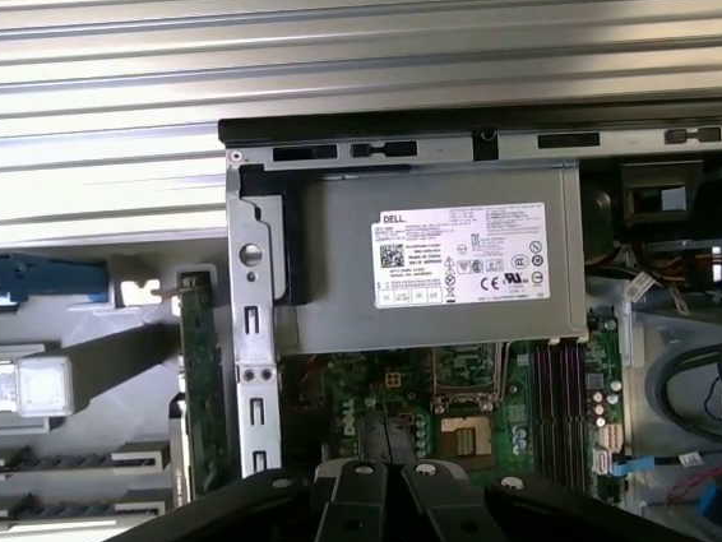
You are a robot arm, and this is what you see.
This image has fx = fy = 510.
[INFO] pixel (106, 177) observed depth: 15 in
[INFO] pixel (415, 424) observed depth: 14 in
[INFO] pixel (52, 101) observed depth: 15 in
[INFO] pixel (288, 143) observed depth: 8 in
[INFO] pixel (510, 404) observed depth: 15 in
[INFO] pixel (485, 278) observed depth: 9 in
